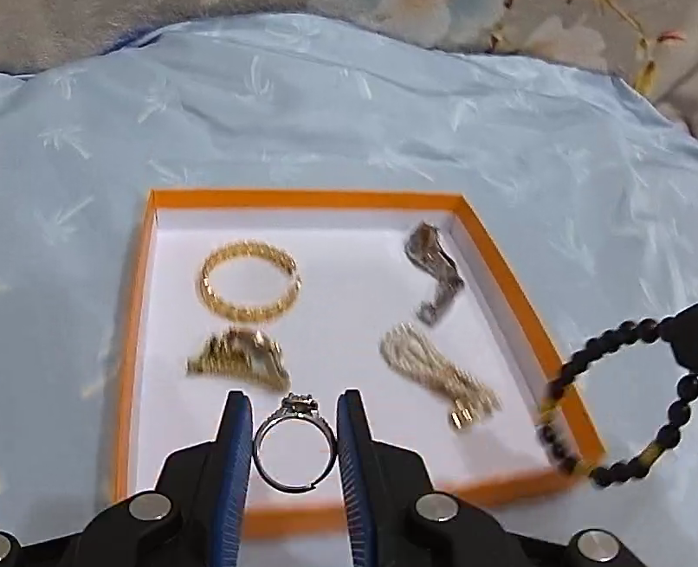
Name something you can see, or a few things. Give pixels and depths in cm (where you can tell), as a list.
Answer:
- gold bangle (249, 281)
- pale chain (436, 372)
- dark beaded bracelet (622, 398)
- silver stone ring (293, 446)
- orange-rimmed white tray (518, 303): 29.0 cm
- silver watch band (433, 273)

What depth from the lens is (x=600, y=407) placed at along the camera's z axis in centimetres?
27.5

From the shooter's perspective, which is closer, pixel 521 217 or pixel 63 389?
pixel 63 389

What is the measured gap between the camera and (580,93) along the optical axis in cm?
56.3

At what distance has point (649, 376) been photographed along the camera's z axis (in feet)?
0.973

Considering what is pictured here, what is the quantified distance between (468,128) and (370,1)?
165 mm

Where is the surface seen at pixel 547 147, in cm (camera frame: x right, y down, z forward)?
(18.4, -12.2, 45.4)

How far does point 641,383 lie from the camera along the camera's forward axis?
0.292 m

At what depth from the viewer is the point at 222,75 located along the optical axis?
0.421 m

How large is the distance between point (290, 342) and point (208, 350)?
0.152ft

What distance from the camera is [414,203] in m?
0.351

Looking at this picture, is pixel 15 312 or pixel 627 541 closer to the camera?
pixel 627 541

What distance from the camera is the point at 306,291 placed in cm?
30.6

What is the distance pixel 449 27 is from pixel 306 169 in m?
0.261

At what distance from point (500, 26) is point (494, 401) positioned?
44.2cm

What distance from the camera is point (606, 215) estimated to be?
16.45 inches

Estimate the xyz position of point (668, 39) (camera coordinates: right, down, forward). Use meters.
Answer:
(0.418, -0.302, 0.538)

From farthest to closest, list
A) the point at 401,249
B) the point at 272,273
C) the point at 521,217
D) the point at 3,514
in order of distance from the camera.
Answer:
the point at 521,217
the point at 401,249
the point at 272,273
the point at 3,514
